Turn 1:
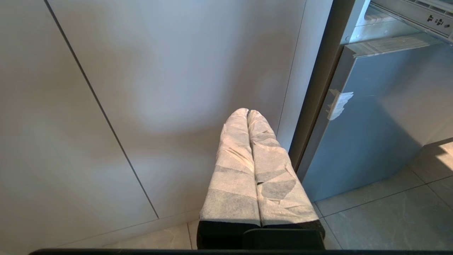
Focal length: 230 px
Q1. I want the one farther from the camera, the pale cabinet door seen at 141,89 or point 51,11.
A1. pale cabinet door seen at 141,89

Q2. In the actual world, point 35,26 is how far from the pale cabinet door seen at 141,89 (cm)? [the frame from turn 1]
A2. 19.2

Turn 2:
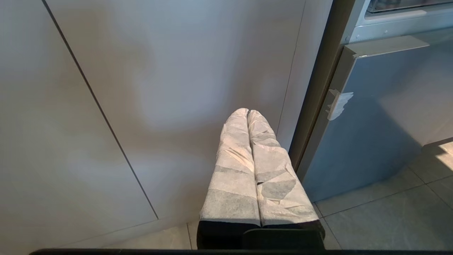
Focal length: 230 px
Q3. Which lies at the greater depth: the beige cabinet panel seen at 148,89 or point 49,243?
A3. point 49,243

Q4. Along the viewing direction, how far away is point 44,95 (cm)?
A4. 43.5

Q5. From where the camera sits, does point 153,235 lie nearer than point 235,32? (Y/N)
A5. N.

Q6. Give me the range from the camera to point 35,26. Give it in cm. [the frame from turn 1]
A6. 35.7

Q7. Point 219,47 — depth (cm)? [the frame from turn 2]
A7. 48.1

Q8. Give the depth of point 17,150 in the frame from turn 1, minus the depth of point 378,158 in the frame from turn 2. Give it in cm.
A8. -44.8

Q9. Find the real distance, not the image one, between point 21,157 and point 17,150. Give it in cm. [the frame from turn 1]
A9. 2.2

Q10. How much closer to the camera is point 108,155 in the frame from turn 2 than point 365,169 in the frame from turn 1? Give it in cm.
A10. 39.8

